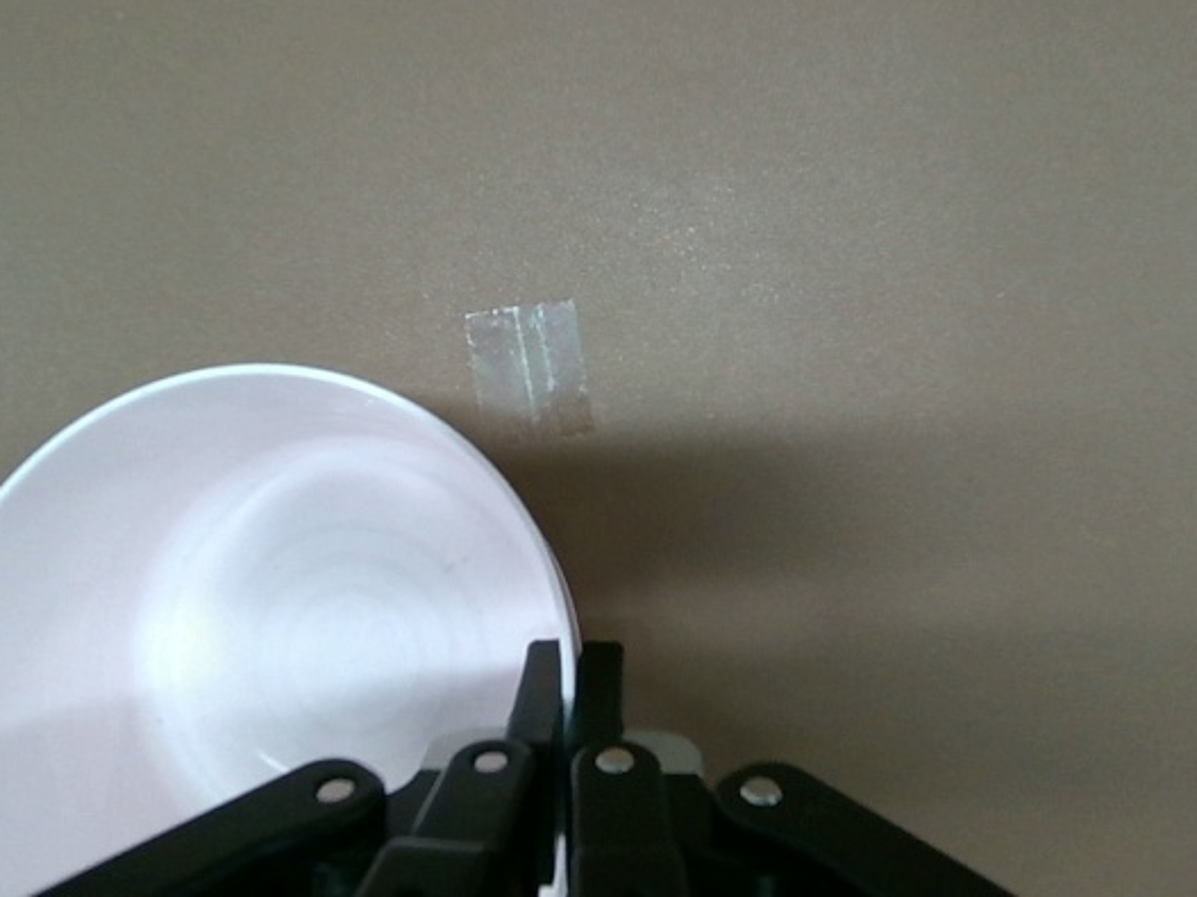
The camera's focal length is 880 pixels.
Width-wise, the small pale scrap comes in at 0.9 inches.
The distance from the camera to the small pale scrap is 7.4 inches.
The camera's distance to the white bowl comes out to 7.5 inches.
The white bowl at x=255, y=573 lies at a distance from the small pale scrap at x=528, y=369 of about 2.9 inches.
